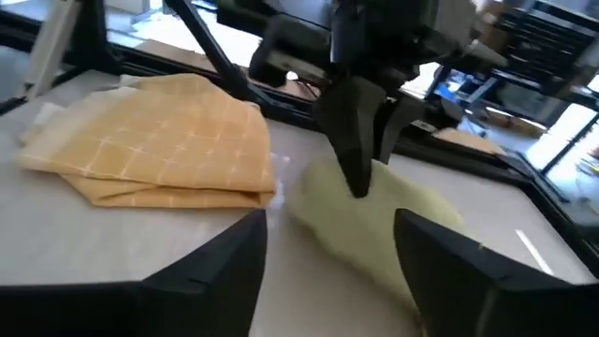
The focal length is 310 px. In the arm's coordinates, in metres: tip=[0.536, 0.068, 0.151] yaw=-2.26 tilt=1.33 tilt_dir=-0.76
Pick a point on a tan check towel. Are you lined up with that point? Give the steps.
Tan check towel: at (159, 144)
Going straight down, the gripper lands: below the picture
Offset right in the picture ≈ -0.132 m
Offset up in the picture ≈ 0.195 m
Picture right, in the arm's axes = (cos(yaw), sin(yaw)) = (cos(-2.26), sin(-2.26)) = (-0.636, -0.772)
Picture up, in the arm's axes = (-sin(yaw), cos(yaw)) = (0.772, -0.636)
Move = offset right × picture right + offset up × picture up = -0.132 × (-0.636, -0.772) + 0.195 × (0.772, -0.636) = (0.234, -0.022) m
New position = tip + move = (0.536, 0.068) + (0.234, -0.022) = (0.770, 0.046) m
Distance to move = √(0.234² + (-0.022)²) = 0.235 m
Lined up (within 0.02 m)? 0.235 ≥ 0.02, so no
